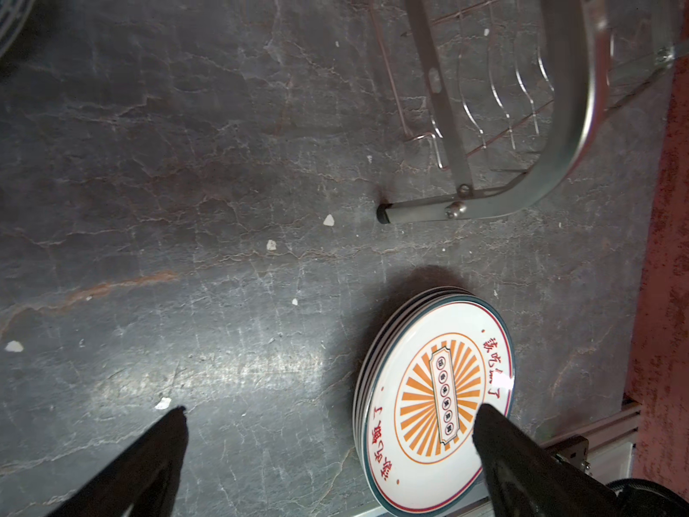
distance pixel x=648, y=449 and pixel x=542, y=299
Answer in inches. Format: JSON
=> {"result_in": 17.7}
Guess how far pixel x=542, y=299 is from the lens. Answer in inches. Format: JSON
=> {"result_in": 15.0}
Depth of pixel x=275, y=325 from the viewer? Answer in inches. Format: JSON
=> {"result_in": 8.3}
Distance of pixel x=392, y=244 from camera < 25 inches? Format: JSON
=> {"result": true}
